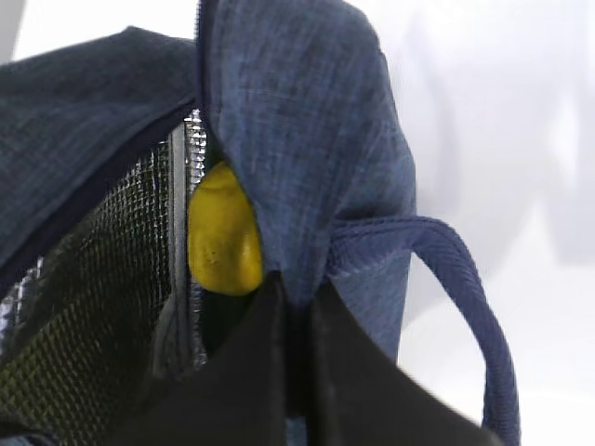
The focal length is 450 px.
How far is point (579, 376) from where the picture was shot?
0.25 m

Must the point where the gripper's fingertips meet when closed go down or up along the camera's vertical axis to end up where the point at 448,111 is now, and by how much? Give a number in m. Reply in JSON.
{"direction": "up", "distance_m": 0.086}

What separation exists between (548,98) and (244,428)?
0.887ft

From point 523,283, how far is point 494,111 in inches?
4.11

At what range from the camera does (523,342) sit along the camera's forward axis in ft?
0.88

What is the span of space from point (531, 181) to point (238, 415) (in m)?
0.25

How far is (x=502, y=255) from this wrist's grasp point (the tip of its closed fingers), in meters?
0.20

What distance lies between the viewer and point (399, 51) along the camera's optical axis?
31.7cm

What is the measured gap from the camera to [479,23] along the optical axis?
0.29 m

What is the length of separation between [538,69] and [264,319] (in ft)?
0.82

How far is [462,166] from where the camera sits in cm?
29.0

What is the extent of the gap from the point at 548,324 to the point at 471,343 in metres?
0.04

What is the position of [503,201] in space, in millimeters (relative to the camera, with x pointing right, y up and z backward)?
(123, 3, -276)

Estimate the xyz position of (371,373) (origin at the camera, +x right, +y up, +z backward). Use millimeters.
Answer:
(12, -27, -74)

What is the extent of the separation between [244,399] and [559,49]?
0.28 metres

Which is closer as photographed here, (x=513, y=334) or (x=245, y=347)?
(x=245, y=347)

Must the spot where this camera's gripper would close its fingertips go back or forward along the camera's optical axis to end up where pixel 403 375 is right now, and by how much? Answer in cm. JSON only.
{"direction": "back", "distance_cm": 4.7}

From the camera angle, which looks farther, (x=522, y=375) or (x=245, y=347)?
(x=522, y=375)

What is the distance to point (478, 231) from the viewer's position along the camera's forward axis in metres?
0.28

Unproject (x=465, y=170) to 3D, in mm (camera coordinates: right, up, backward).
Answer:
(105, 22, -289)

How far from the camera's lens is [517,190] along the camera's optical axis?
10.70 inches

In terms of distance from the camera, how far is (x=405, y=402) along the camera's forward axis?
6.6 cm

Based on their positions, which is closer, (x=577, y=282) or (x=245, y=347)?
(x=245, y=347)

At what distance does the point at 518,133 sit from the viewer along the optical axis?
0.27 metres

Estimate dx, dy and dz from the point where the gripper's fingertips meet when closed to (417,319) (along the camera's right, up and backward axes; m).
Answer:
(0.079, -0.049, -0.181)
